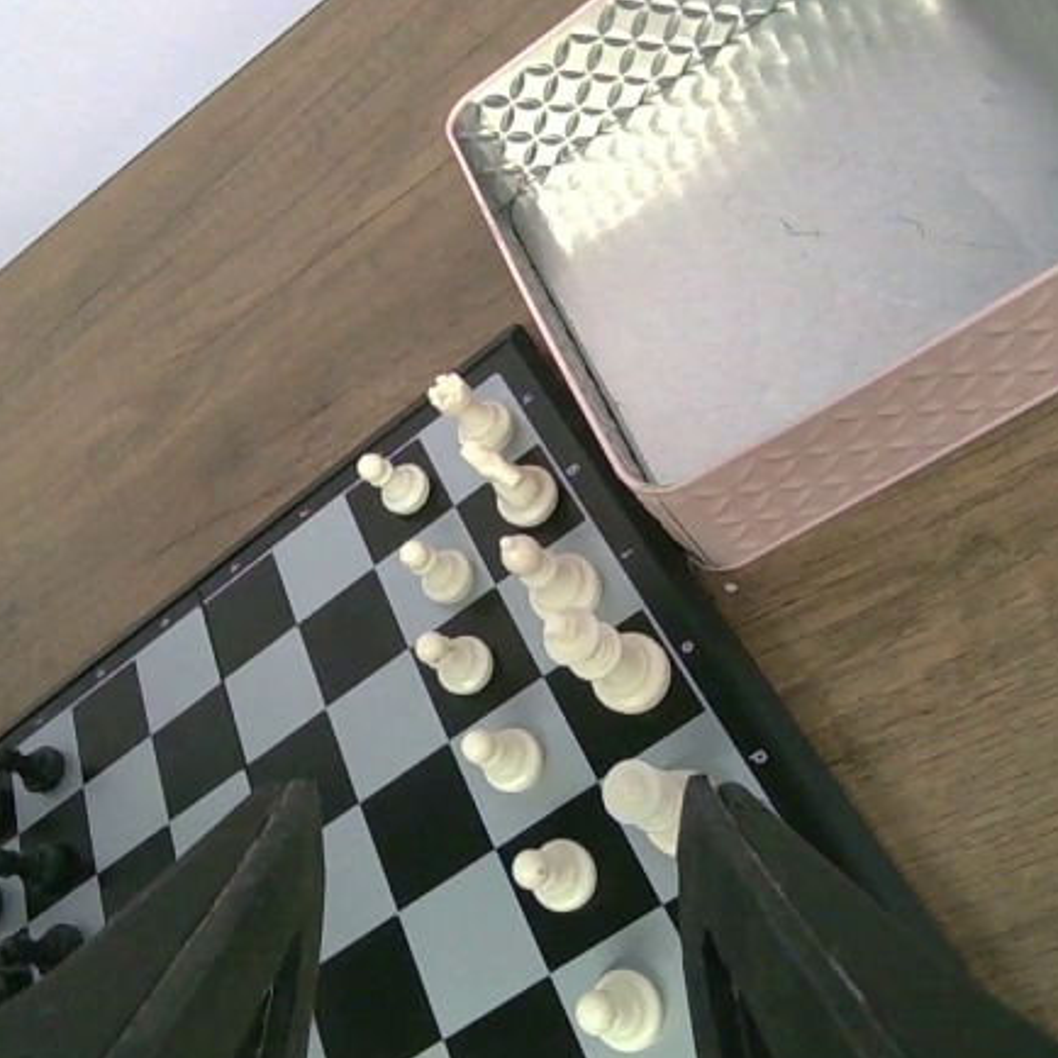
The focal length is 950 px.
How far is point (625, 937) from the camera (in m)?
0.213
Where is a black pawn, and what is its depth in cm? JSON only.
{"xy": [40, 769], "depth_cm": 31.9}
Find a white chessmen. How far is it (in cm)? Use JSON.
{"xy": [554, 869], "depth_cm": 21.3}
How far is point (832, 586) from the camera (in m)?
0.239
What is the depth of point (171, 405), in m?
0.407
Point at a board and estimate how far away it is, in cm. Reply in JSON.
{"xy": [279, 671], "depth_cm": 29.5}
